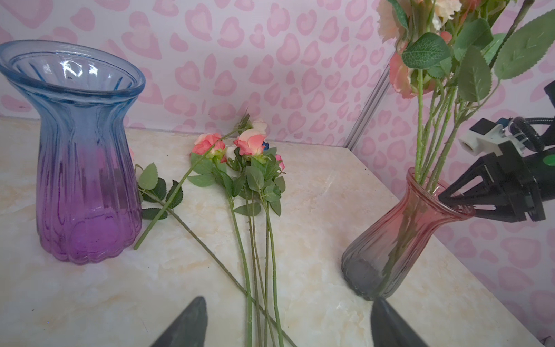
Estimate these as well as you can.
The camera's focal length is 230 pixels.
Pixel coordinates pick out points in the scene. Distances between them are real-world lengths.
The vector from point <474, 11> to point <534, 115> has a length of 49 centimeters.
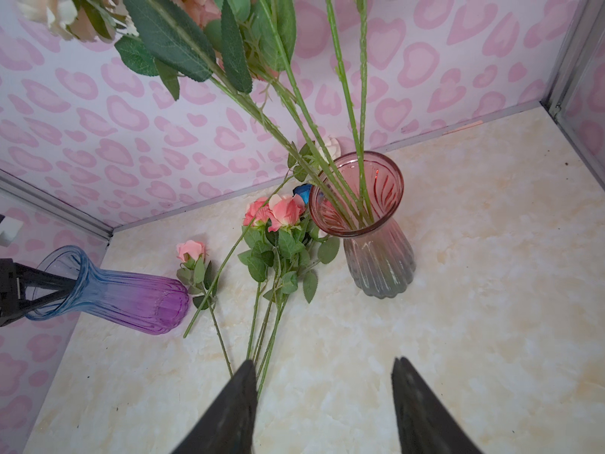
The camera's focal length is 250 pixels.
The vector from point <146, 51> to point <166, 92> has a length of 34 centimeters.
